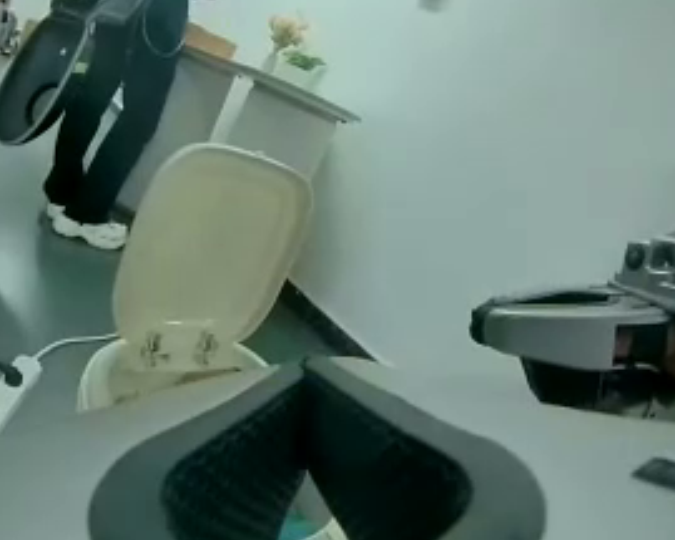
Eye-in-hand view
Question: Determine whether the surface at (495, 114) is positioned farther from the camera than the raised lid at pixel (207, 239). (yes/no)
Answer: Yes

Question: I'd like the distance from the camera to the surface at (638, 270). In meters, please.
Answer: 0.224 m

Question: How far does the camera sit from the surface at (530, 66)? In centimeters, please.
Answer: 98.5 cm

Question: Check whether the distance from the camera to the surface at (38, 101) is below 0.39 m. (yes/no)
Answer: No

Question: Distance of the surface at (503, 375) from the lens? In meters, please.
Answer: 1.101 m

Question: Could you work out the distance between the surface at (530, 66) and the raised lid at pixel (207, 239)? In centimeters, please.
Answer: 111.0 cm

